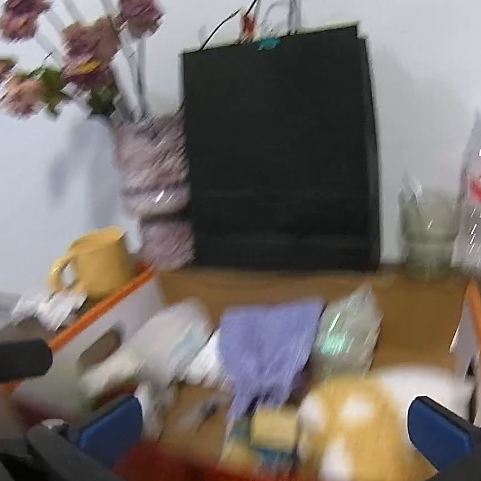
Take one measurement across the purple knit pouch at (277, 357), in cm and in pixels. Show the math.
Real size ≈ 7.0 cm
Opposite edges: (223, 364), (309, 354)
Size in pixels = sqrt((309 - 223)^2 + (364 - 354)^2) = 87 px
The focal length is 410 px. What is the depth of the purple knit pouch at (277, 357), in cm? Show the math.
Distance from the camera = focal length * real size / size in pixels = 410 * 7.0 / 87 = 33.0 cm
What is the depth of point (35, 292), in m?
1.023
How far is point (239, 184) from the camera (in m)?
0.529
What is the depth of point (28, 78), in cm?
45.6
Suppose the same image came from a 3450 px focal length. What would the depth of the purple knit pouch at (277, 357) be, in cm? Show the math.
Distance from the camera = focal length * real size / size in pixels = 3450 * 7.0 / 87 = 277.6 cm
